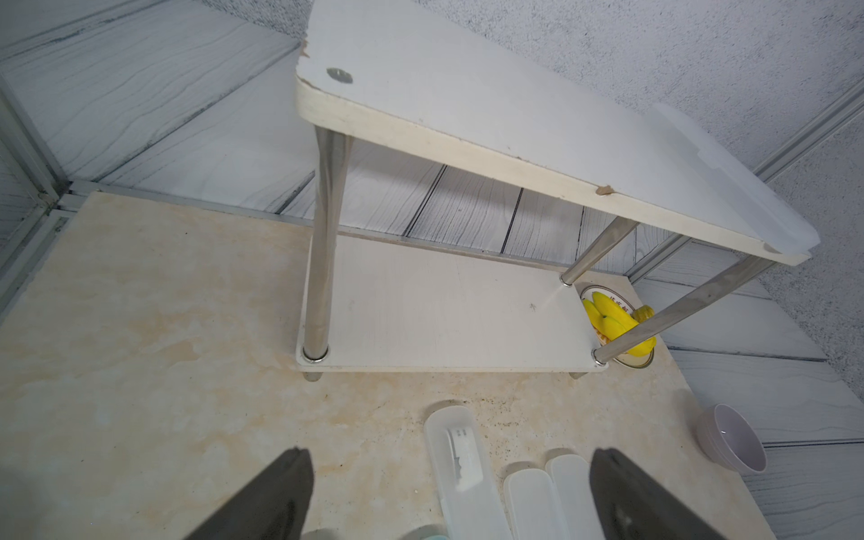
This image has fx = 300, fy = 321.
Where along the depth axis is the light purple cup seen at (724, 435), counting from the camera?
58.4 cm from the camera.
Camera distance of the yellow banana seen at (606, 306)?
About 61.1 cm from the camera.
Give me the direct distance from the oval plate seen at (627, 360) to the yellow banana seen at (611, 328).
It comes to 8.1 cm.
